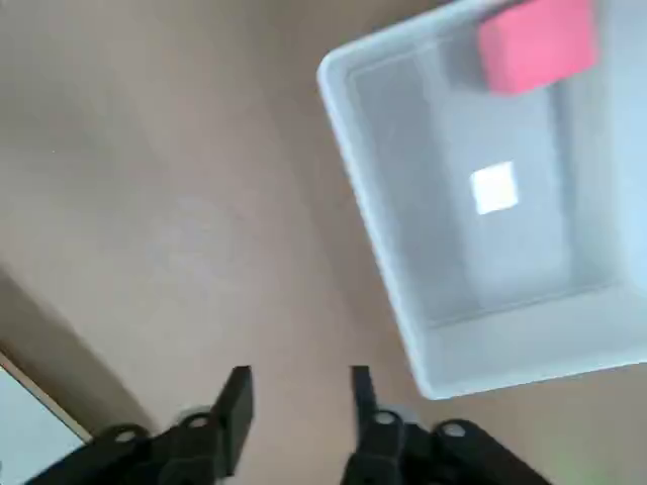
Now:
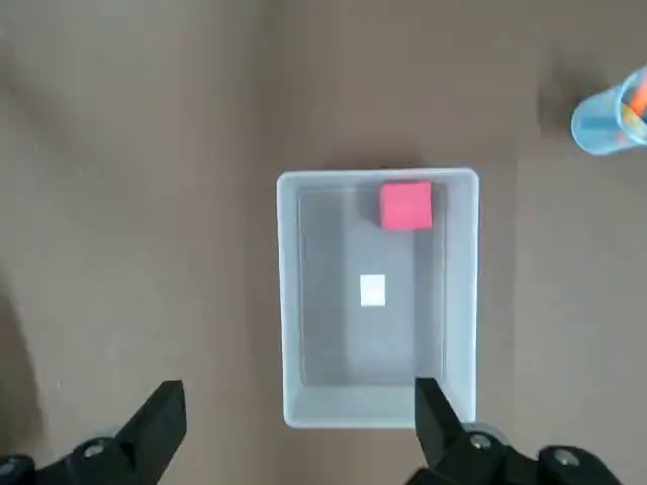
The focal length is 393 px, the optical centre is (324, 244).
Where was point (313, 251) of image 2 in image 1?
[395, 156]
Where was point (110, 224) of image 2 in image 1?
[124, 200]
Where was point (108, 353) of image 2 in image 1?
[187, 341]
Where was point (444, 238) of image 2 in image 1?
[601, 76]
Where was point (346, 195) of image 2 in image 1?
[423, 57]
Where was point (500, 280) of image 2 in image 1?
out of view
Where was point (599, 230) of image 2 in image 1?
out of view
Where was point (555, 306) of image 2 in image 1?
out of view
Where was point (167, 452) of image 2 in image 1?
on the gripper
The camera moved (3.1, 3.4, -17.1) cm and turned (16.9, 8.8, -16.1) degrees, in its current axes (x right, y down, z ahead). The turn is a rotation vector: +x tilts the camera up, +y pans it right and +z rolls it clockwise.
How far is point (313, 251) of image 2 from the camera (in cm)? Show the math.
Match in image 1: (395, 156)
Lens distortion: small
With the camera's turn undone = (395, 156) rotated by (-16.9, -8.8, 16.1) degrees = (338, 287)
Disparity in y = 287 − 251 = 36 px
Pixels from centre = 287 − 244 = 43 px
Depth = (focal length × move down − pixels from centre × move ahead) / disparity = (393 × 3.4 − 43 × (-17.1)) / 36 = (1336.2 − (-735.3)) / 36 = 2071.5 / 36 = 57.5 cm
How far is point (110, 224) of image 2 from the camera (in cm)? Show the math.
Match in image 1: (124, 200)
Lens distortion: small
With the camera's turn undone = (124, 200) rotated by (-16.9, -8.8, 16.1) degrees = (50, 249)
Disparity in x = 50 − 110 = -60 px
Pixels from centre = 50 − 324 = -274 px
Depth = (focal length × move right − pixels from centre × move ahead) / disparity = (393 × 3.1 − (-274) × (-17.1)) / (-60) = (1218.3 − 4685.4) / (-60) = -3467.1 / (-60) = 57.8 cm
